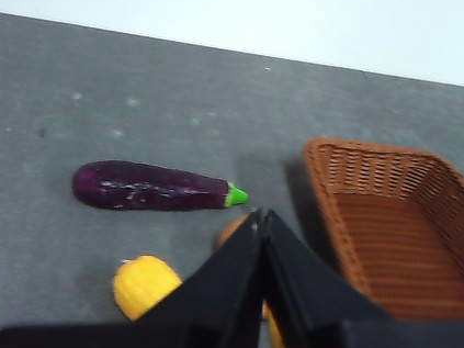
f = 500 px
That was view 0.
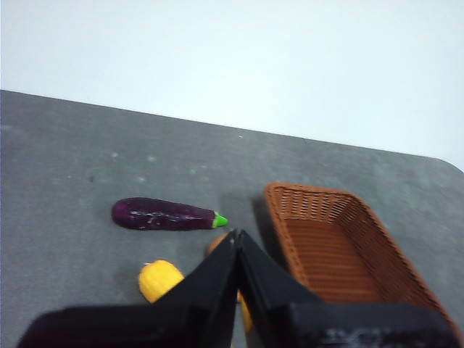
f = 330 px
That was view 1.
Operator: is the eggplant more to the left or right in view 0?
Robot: left
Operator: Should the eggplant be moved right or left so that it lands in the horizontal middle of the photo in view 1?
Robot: right
